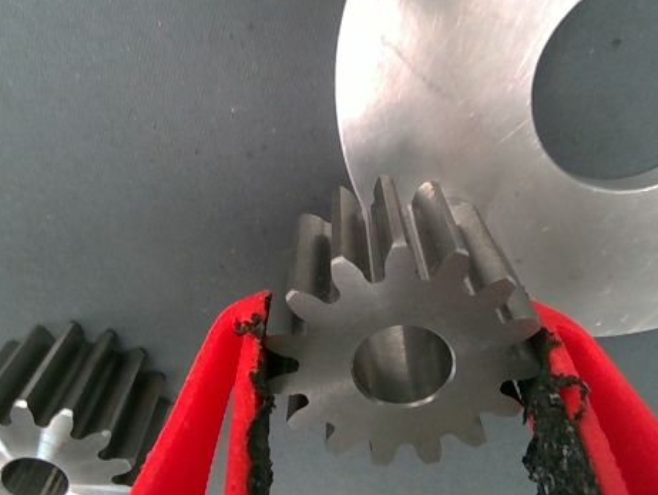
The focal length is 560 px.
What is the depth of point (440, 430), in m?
0.089
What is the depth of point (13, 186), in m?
0.137
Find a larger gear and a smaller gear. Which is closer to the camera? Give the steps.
Larger gear: at (375, 268), depth ≈ 8.1 cm
Smaller gear: at (49, 440), depth ≈ 13.1 cm
Depths: 8.1 < 13.1
Answer: larger gear
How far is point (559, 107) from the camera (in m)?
0.133
